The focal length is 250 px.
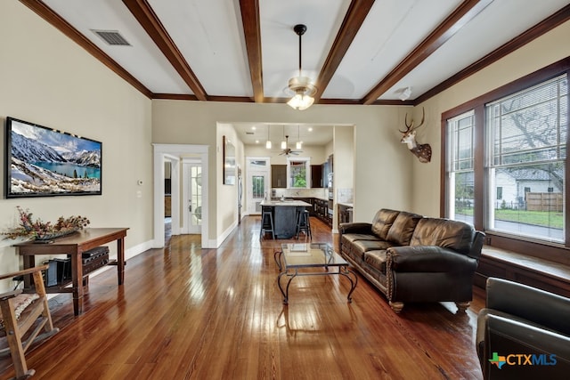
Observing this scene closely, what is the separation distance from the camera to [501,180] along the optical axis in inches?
135

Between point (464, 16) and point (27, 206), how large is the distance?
16.1 ft

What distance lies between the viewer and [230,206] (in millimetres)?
6918

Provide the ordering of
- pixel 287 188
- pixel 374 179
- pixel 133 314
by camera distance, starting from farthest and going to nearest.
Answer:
1. pixel 287 188
2. pixel 374 179
3. pixel 133 314

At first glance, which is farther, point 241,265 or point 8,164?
point 241,265

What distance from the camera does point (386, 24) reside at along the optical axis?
2.86 metres

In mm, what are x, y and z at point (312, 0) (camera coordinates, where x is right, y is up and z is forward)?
(273, 1906, 2482)

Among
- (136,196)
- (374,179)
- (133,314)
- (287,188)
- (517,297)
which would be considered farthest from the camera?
(287,188)

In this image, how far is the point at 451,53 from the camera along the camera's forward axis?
3459 mm

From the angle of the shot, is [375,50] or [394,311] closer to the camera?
[394,311]

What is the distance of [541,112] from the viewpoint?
9.55 ft

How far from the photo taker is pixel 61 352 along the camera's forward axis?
1.91 m

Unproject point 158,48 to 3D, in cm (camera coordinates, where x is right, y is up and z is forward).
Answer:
(-168, 188, 329)

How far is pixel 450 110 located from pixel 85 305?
19.4 ft

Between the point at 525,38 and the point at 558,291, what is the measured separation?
287 centimetres

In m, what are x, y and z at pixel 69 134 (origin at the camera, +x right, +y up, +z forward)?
(-2.59, 0.66, 2.97)

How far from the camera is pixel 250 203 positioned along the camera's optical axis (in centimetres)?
1079

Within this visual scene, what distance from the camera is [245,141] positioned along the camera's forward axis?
965cm

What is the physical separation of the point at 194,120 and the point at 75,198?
8.64ft

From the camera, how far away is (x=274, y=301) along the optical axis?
2758 millimetres

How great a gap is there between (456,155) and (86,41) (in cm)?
577

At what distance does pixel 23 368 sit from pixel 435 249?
3.46 m
